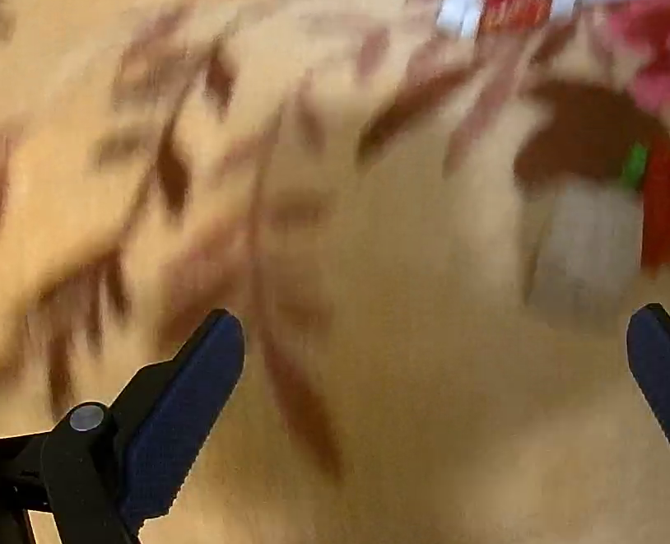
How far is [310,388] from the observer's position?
16.4cm

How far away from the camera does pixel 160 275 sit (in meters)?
0.195

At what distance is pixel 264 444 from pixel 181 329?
56mm

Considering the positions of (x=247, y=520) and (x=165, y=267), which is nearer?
(x=247, y=520)

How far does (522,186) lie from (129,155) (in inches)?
7.15

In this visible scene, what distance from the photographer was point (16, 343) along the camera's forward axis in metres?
0.178

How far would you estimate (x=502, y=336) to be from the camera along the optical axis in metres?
0.170

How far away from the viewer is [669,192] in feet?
0.598

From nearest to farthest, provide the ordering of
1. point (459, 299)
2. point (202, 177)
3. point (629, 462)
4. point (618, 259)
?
point (629, 462) < point (618, 259) < point (459, 299) < point (202, 177)

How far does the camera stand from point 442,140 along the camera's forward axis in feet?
0.736

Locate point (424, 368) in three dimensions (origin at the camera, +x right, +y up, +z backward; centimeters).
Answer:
(2.8, -3.2, -16.5)

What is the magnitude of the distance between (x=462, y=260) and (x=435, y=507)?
98mm

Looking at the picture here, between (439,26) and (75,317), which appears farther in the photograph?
(439,26)

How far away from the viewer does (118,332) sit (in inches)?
7.14

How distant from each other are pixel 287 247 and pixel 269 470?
0.089 m

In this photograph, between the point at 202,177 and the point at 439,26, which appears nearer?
the point at 202,177

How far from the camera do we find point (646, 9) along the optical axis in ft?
0.886

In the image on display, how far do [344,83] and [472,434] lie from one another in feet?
0.577

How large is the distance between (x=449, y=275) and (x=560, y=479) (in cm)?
8.8

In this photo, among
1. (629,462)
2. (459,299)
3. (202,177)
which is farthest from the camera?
(202,177)

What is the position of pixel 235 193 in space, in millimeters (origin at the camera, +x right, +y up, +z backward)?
(-43, 32, -214)

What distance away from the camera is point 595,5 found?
10.72 inches

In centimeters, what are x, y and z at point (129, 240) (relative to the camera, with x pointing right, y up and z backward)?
(-8.7, 1.0, -20.2)
